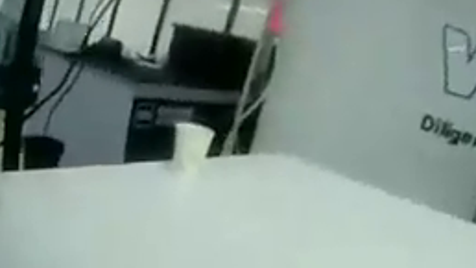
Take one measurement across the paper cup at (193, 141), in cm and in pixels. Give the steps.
Real span ≈ 8.7 cm
Endpoints: (190, 171), (195, 123)
Apparent span = √((195 - 190)² + (171 - 123)²) = 48 px
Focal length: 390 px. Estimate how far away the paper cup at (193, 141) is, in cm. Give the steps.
Depth = focal length × real span / apparent span = 390 × 8.7 / 48 = 70.7 cm
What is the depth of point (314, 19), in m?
2.658
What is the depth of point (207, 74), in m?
3.101
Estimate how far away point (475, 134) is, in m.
2.398
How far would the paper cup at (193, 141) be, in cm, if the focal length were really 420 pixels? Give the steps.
Depth = focal length × real span / apparent span = 420 × 8.7 / 48 = 76.1 cm
